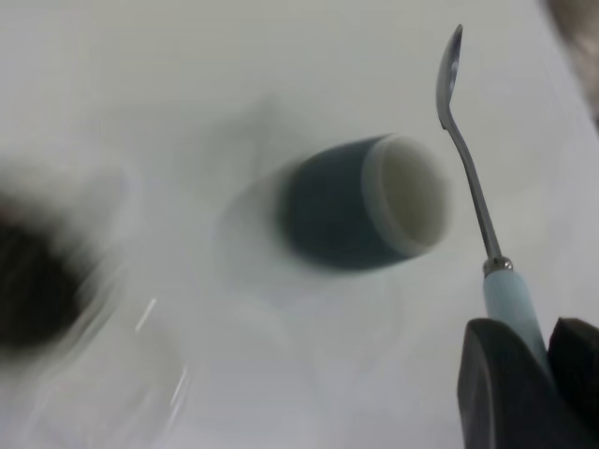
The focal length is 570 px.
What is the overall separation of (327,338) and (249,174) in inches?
5.23

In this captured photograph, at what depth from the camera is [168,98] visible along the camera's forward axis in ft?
1.225

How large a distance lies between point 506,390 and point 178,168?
0.302m

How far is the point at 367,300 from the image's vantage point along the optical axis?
1.501 feet

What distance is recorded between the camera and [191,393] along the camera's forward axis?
34.4 cm

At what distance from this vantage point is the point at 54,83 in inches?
12.80

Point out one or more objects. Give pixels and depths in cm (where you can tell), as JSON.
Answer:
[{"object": "grey cup", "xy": [345, 214], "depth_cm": 35.9}, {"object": "blue spoon", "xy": [472, 177]}]

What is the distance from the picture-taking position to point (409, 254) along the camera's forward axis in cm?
35.4

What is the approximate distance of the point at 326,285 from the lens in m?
0.431

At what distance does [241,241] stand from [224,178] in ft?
0.147

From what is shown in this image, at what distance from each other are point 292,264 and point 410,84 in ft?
0.809

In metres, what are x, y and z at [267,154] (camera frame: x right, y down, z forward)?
(-0.028, -0.056, 0.419)

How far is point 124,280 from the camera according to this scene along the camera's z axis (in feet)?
1.079

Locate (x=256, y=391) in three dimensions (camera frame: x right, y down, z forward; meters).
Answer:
(-0.032, 0.105, 0.374)

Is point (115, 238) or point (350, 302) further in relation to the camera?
point (350, 302)

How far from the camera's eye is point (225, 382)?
14.17 inches

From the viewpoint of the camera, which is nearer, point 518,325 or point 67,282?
point 518,325

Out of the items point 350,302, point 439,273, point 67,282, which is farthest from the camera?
point 439,273
